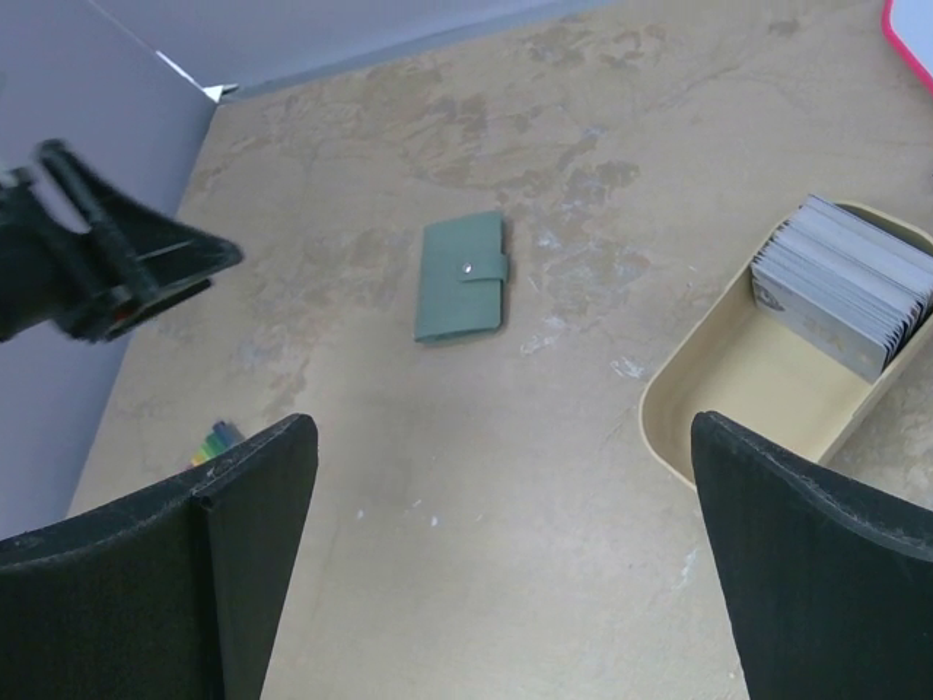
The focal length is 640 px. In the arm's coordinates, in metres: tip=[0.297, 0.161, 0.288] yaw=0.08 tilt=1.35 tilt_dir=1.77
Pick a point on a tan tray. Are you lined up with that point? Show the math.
Tan tray: at (744, 371)
Where the gripper would land, going straight down: (723, 557)
Error right in the picture ≈ 0.029 m
Error up in the picture ≈ 0.111 m
Picture right, in the arm's axes = (cos(yaw), sin(yaw)) = (cos(0.08), sin(0.08)) = (0.997, 0.080)
Picture up, in the arm's axes = (-sin(yaw), cos(yaw)) = (-0.080, 0.997)
Move = error right × picture right + error up × picture up = 0.029 × (0.997, 0.080) + 0.111 × (-0.080, 0.997) = (0.020, 0.113) m
New position = tip + move = (0.297, 0.161) + (0.020, 0.113) = (0.317, 0.274) m
Length of the move = √(0.020² + 0.113²) = 0.115 m
Lined up (within 0.02 m)? 0.115 ≥ 0.02, so no
